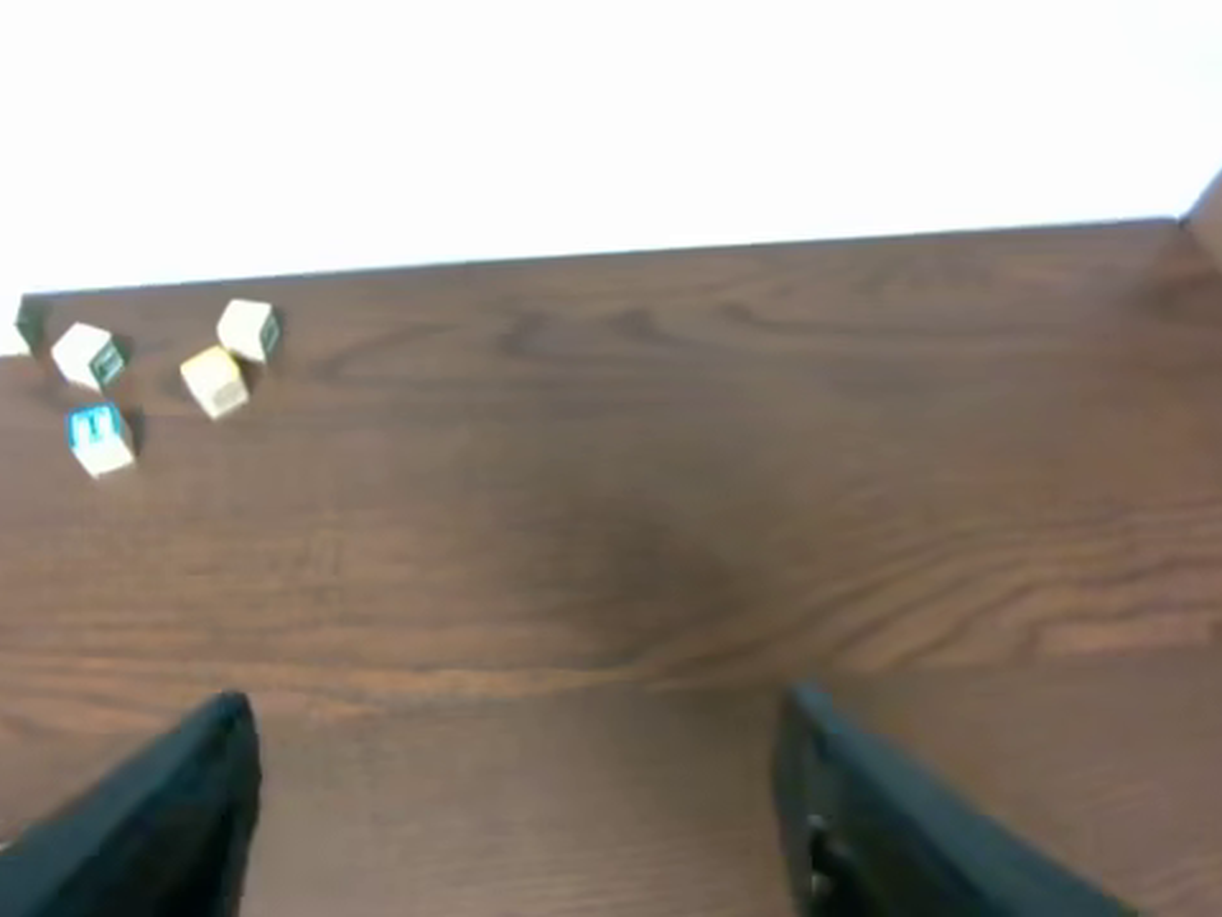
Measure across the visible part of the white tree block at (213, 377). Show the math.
Real size ≈ 4.2 cm
Edge pixels: (202, 354), (230, 411)
Size in the image = √((230 − 202)² + (411 − 354)²) = 64 px
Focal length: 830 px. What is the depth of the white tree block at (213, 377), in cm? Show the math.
Depth = focal length × real size ÷ size in the image = 830 × 4.2 ÷ 64 = 54.5 cm
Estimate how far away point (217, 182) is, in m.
0.567
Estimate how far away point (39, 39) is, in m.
0.482
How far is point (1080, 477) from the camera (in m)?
0.520
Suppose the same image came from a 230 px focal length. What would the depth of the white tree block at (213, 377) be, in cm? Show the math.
Depth = focal length × real size ÷ size in the image = 230 × 4.2 ÷ 64 = 15.1 cm
